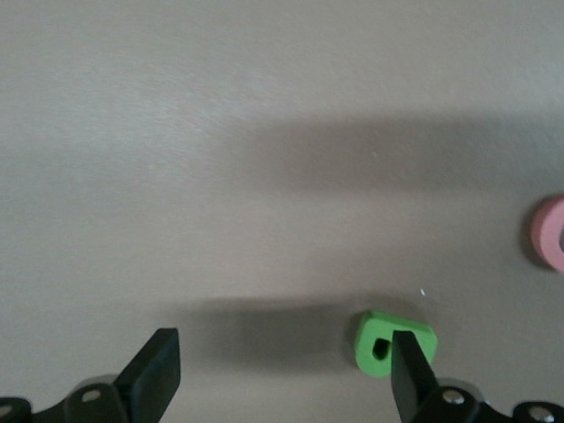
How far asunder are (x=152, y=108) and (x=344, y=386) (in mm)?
143

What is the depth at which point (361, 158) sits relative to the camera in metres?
0.169

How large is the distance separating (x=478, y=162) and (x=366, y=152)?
0.045 meters

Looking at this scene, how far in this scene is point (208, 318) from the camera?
0.612ft

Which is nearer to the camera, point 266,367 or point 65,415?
point 65,415

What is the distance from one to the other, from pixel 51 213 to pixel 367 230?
13.2 cm

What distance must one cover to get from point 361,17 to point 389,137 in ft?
0.157

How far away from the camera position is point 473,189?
0.167 m

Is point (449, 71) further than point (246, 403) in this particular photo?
No

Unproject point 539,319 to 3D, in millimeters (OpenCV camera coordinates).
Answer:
(109, 46, 173)

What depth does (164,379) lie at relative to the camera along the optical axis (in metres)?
0.144

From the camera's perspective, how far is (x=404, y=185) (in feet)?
0.555

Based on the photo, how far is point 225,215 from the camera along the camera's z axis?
178 millimetres

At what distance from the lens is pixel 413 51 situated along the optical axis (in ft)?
0.525

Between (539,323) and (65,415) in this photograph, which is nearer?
(65,415)

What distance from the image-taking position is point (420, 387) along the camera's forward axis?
0.115 metres

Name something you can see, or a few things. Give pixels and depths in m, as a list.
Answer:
- green letter (379, 338): 0.178 m

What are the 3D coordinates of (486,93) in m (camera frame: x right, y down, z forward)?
(0.080, -0.046, 0.160)
